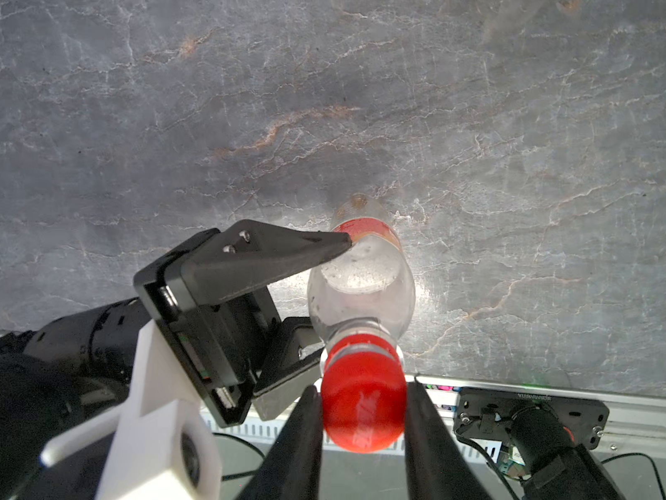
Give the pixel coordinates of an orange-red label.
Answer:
(363, 228)

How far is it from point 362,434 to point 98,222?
0.41m

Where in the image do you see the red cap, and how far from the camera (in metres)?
(363, 411), 0.085 metres

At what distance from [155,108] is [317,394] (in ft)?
1.13

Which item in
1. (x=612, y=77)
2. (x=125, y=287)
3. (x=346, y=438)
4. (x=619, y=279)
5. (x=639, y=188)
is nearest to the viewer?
(x=346, y=438)

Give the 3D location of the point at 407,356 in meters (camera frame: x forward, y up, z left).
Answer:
(0.361, -0.129, -0.098)

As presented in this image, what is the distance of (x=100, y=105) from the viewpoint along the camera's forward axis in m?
0.32

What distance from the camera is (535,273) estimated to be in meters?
0.31

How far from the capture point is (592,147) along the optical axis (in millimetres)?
269

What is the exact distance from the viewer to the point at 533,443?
1.066 feet

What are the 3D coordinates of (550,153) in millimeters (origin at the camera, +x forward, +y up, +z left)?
(276, 96, -232)

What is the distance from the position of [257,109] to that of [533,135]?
29.3cm

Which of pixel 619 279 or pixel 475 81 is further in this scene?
pixel 619 279

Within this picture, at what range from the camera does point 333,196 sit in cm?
31.8

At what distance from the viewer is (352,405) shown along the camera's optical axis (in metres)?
0.09

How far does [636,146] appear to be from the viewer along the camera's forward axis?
263mm

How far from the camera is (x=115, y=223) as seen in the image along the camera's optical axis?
36.0 cm

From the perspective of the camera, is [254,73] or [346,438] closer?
[346,438]

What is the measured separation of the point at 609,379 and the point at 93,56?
69.9cm
